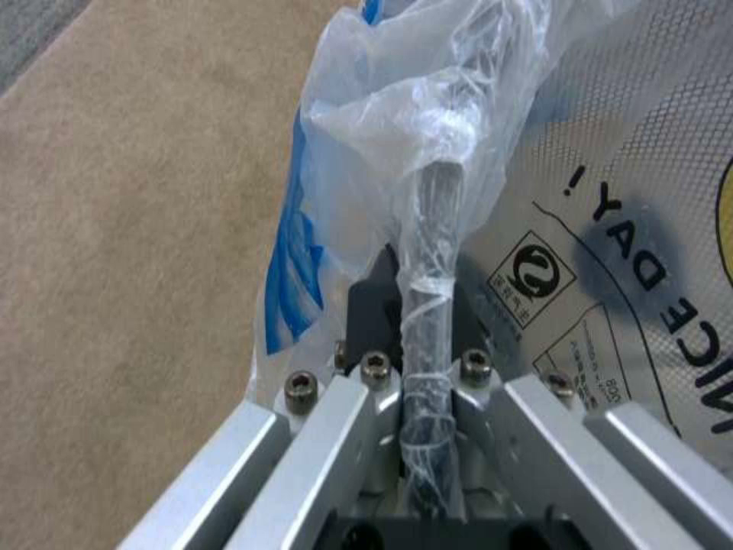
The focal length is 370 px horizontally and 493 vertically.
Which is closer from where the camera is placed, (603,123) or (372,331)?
(372,331)

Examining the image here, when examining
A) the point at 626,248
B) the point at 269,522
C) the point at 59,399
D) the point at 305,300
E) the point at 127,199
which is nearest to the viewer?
the point at 269,522

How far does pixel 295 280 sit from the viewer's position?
0.188 m

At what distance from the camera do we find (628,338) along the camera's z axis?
0.773 ft

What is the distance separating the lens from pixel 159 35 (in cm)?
48.7

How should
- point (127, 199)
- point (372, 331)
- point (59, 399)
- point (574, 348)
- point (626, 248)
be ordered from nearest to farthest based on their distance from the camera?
point (372, 331)
point (626, 248)
point (574, 348)
point (59, 399)
point (127, 199)

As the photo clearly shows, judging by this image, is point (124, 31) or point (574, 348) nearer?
point (574, 348)

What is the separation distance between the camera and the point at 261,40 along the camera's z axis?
20.03 inches

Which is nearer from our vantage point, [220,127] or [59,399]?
[59,399]

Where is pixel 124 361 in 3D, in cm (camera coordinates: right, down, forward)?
(-24.7, 6.4, 37.6)

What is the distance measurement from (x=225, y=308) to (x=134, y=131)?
0.205 m

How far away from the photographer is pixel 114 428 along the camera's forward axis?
359 mm

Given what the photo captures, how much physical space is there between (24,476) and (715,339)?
52.8 cm

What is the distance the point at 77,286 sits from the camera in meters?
0.388

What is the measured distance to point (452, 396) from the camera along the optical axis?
0.331 feet

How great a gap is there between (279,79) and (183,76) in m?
0.121

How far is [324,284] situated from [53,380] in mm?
348

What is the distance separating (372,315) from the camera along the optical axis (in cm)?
12.0

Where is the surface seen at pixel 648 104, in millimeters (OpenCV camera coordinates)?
(137, -64, 182)

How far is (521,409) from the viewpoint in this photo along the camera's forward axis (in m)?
0.082

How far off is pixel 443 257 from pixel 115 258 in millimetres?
420

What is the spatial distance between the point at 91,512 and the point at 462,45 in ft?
1.372

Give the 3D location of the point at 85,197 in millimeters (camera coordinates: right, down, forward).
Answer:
(-318, -68, 415)
